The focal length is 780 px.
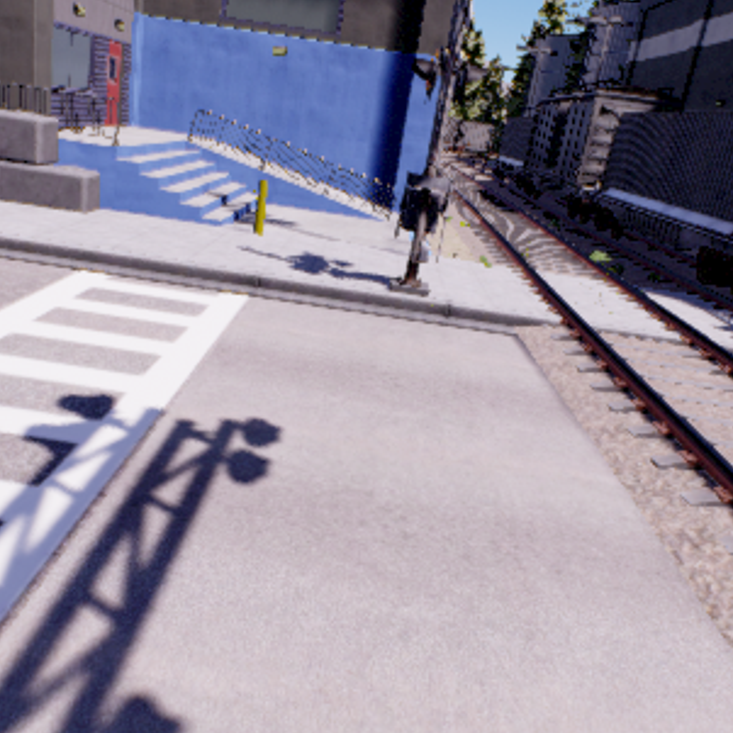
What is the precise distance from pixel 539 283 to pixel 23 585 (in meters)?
13.3

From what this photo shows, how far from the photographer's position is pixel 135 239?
48.6 feet

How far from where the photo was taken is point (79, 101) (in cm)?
2184

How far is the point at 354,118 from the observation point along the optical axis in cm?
2674

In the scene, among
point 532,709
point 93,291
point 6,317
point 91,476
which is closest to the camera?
point 532,709

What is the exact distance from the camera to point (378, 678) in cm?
447

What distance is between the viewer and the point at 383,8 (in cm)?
2577

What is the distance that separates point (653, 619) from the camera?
558cm

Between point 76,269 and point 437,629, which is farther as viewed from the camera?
point 76,269

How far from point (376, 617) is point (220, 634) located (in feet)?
3.42

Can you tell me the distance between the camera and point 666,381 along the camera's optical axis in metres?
11.1

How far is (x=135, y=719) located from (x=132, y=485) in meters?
2.58

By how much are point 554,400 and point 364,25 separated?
19.7 m

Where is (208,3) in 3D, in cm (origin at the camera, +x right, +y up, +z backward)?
(-525, 1176, -2576)

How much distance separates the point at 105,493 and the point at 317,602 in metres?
2.04

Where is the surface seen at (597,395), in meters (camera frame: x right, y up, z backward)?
(2.93, -0.40, -10.17)

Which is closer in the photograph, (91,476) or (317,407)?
(91,476)

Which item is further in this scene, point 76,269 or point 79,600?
point 76,269

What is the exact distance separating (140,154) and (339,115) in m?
9.40

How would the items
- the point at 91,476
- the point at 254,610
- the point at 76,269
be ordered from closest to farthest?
the point at 254,610
the point at 91,476
the point at 76,269

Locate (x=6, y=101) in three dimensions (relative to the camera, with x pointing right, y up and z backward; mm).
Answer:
(-8715, 6343, -18585)

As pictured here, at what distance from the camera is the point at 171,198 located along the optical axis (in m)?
17.7

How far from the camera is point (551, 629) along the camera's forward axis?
524 centimetres
